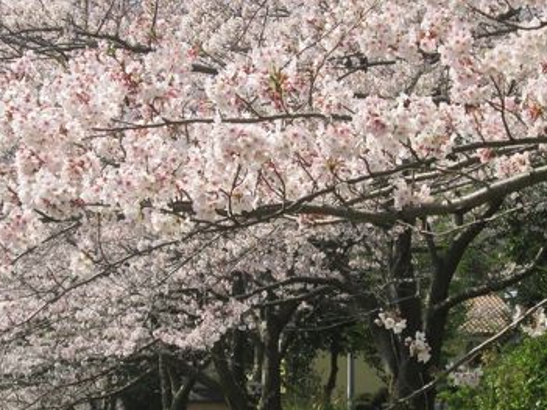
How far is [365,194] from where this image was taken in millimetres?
6748

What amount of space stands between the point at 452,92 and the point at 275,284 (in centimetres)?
776

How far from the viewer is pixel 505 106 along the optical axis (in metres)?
7.21

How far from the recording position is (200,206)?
623 centimetres

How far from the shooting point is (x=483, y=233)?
1890cm

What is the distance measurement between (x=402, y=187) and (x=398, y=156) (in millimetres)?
225

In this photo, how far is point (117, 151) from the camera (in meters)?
7.28

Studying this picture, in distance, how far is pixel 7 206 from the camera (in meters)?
7.26

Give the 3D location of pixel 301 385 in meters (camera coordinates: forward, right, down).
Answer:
(31.68, 0.72, 4.64)

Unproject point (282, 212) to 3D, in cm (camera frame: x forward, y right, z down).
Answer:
(622, 5, 4)

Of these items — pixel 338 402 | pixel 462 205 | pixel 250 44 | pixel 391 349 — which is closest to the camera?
pixel 462 205

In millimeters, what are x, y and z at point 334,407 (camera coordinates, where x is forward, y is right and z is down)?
(23633, 1158, 3873)

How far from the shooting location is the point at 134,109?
8.32 m

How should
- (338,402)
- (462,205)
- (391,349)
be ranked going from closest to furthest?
(462,205) < (391,349) < (338,402)

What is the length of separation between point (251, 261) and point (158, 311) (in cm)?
191

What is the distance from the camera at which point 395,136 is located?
6.24m

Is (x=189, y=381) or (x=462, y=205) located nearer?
(x=462, y=205)

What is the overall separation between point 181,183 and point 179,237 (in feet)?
1.46

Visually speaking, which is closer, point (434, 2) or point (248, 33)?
point (434, 2)

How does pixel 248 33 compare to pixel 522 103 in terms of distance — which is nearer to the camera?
pixel 522 103

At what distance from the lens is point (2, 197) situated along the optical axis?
726 cm

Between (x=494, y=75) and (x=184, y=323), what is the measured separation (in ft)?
37.6

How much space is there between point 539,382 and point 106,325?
6.89m
